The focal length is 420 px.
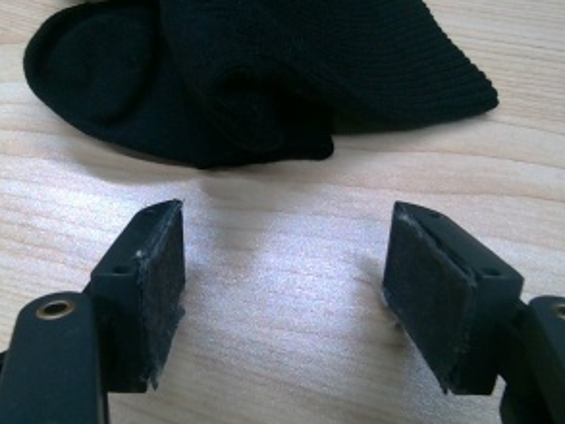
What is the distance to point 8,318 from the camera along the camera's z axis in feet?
0.32

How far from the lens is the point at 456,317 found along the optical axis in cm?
6.9

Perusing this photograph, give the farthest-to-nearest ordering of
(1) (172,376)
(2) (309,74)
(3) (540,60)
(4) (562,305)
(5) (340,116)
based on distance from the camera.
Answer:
(3) (540,60) → (5) (340,116) → (2) (309,74) → (1) (172,376) → (4) (562,305)

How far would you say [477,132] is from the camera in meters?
0.14

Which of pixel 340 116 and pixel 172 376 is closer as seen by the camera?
pixel 172 376

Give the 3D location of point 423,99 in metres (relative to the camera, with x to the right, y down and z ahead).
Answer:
(0.044, -0.036, 0.137)

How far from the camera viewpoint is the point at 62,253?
0.11m

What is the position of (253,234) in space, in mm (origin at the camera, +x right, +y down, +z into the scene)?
(-8, 6, 112)

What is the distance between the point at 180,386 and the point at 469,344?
60mm

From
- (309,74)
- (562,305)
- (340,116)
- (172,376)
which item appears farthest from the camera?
(340,116)

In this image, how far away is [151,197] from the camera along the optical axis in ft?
0.38

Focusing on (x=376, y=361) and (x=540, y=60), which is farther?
(x=540, y=60)

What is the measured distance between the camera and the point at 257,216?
115 mm

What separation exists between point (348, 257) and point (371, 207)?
0.02 metres

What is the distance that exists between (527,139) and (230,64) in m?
0.10

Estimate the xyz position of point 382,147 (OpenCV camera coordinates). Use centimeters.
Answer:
(3.0, -2.0, 13.1)

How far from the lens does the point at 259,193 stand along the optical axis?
0.391 ft

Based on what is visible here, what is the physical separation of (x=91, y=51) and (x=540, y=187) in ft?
0.49

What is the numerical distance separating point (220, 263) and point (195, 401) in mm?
34

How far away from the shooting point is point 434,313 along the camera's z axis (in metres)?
0.07

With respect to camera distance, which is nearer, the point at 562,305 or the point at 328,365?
the point at 562,305

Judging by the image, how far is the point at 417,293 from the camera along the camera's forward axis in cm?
8.0

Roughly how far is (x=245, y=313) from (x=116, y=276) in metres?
0.04
